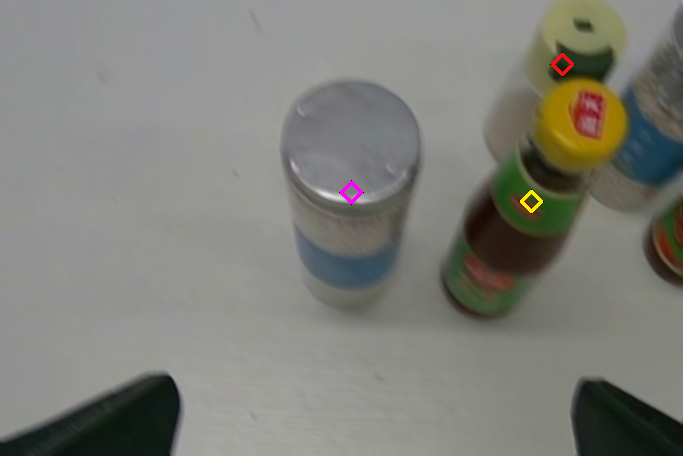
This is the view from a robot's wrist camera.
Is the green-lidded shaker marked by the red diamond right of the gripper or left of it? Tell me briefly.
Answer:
Right, that's it.
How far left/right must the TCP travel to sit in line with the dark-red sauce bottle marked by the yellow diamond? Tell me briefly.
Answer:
Something like 5.8 cm to the right.
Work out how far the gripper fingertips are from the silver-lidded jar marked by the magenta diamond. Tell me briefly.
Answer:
Looks like 13.1 cm.
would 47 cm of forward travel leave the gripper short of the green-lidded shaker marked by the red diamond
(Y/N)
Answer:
N
